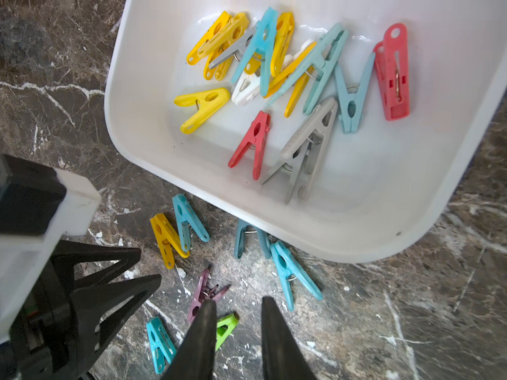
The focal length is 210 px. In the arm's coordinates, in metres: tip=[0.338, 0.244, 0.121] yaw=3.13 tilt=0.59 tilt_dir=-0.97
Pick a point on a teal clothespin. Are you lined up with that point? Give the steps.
Teal clothespin: at (288, 267)
Where the gripper would land: (278, 251)
Error right in the picture ≈ 0.008 m
Error up in the picture ≈ -0.011 m
Picture right, in the arm's axes = (cos(yaw), sin(yaw)) = (cos(3.13), sin(3.13)) = (-1.000, 0.012)
Picture up, in the arm's axes = (-sin(yaw), cos(yaw)) = (-0.012, -1.000)
Move = error right × picture right + error up × picture up = 0.008 × (-1.000, 0.012) + (-0.011) × (-0.012, -1.000) = (-0.008, 0.011) m
New position = tip + move = (0.338, 0.244) + (-0.008, 0.011) = (0.330, 0.255) m
Distance to move = √((-0.008)² + 0.011²) = 0.014 m
Lined up (within 0.02 m)? 0.014 < 0.02, so yes
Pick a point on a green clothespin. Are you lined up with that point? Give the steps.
Green clothespin: at (227, 323)
Where the gripper would land: (278, 251)
Error right in the picture ≈ -0.051 m
Error up in the picture ≈ -0.073 m
Picture right, in the arm's axes = (cos(yaw), sin(yaw)) = (cos(3.13), sin(3.13)) = (-1.000, 0.012)
Picture up, in the arm's axes = (-sin(yaw), cos(yaw)) = (-0.012, -1.000)
Move = error right × picture right + error up × picture up = -0.051 × (-1.000, 0.012) + (-0.073) × (-0.012, -1.000) = (0.052, 0.072) m
New position = tip + move = (0.338, 0.244) + (0.052, 0.072) = (0.390, 0.316) m
Distance to move = √(0.052² + 0.072²) = 0.089 m
Lined up (within 0.02 m)? 0.089 ≥ 0.02, so no
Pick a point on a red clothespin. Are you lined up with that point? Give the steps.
Red clothespin: at (391, 65)
Where the gripper would land: (278, 251)
Error right in the picture ≈ 0.080 m
Error up in the picture ≈ 0.129 m
Picture right, in the arm's axes = (cos(yaw), sin(yaw)) = (cos(3.13), sin(3.13)) = (-1.000, 0.012)
Picture up, in the arm's axes = (-sin(yaw), cos(yaw)) = (-0.012, -1.000)
Move = error right × picture right + error up × picture up = 0.080 × (-1.000, 0.012) + 0.129 × (-0.012, -1.000) = (-0.082, -0.128) m
New position = tip + move = (0.338, 0.244) + (-0.082, -0.128) = (0.256, 0.116) m
Distance to move = √((-0.082)² + (-0.128)²) = 0.152 m
Lined up (within 0.02 m)? 0.152 ≥ 0.02, so no
